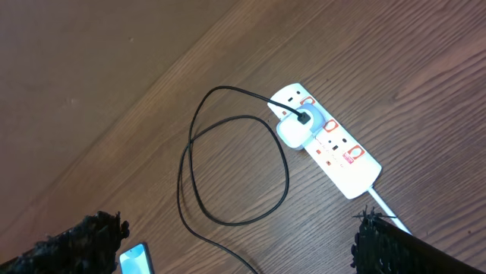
Horizontally speaking, is the white adapter at pixel [350, 166] right of the tool tip?
Answer: Yes.
What's the approach distance from the fingertips to the white adapter at pixel [350, 166]? A rough figure will do.
Answer: 234 millimeters.
